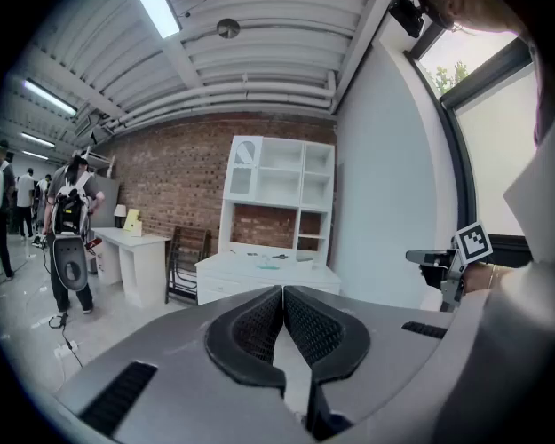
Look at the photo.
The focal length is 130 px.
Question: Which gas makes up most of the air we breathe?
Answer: Nitrogen

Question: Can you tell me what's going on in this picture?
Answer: A wide-angle view past a black two-fingered gripper shows a room with a brick wall, white furniture including a tall shelving unit, and several people standing on the left.

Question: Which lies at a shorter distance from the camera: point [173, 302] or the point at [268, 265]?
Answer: The point at [268, 265].

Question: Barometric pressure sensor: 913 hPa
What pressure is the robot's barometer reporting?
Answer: 913 hPa

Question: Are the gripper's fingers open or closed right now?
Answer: Closed, with the tips together

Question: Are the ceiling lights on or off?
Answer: The ceiling lights are on.

